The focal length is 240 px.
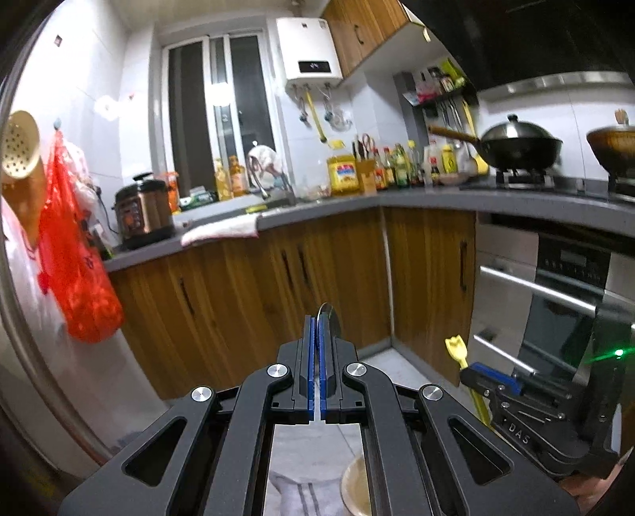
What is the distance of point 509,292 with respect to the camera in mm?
477

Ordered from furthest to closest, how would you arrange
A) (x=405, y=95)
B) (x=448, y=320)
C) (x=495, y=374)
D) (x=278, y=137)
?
1. (x=278, y=137)
2. (x=405, y=95)
3. (x=448, y=320)
4. (x=495, y=374)

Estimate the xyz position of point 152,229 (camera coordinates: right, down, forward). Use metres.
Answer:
(-0.682, -0.136, 0.839)

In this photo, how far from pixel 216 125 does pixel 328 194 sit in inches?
35.03

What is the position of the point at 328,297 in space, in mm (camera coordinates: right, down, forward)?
(44, 145, 1013)

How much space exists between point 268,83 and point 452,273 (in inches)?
64.47

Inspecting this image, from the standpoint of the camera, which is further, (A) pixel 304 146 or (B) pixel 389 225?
(A) pixel 304 146

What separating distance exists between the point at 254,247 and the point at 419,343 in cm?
78.3

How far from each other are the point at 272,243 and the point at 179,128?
115.0 cm

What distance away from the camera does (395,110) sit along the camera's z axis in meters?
1.23

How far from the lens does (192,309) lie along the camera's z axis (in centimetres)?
84.1

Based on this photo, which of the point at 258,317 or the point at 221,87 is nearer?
the point at 258,317

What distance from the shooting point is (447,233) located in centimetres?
66.5

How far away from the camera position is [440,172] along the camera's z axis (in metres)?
1.12

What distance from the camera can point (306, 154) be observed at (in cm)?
138.4

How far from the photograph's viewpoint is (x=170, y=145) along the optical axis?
4.076 feet

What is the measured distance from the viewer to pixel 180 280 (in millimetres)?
808
